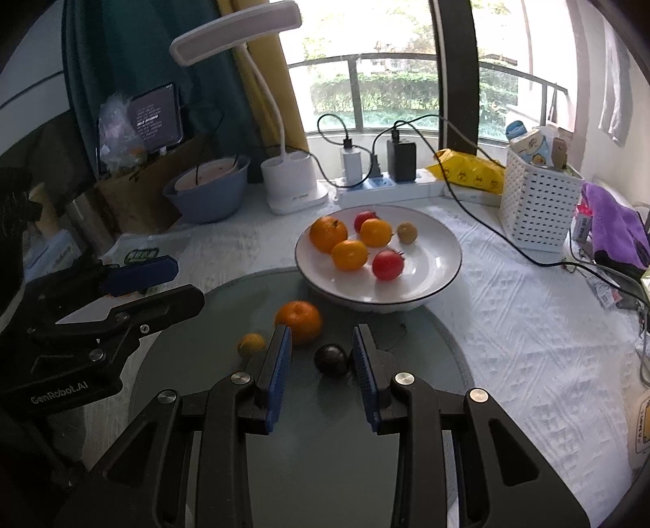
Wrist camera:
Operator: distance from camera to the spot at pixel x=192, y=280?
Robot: Roughly 30.1 centimetres.
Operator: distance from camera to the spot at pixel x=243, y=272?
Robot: Roughly 30.0 centimetres.
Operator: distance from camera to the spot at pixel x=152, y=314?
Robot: Roughly 10.1 centimetres.
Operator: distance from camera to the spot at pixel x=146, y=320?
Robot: Roughly 9.6 centimetres.
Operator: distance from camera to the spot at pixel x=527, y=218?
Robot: Roughly 22.8 centimetres.
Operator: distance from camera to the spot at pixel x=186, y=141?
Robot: Roughly 44.4 centimetres.
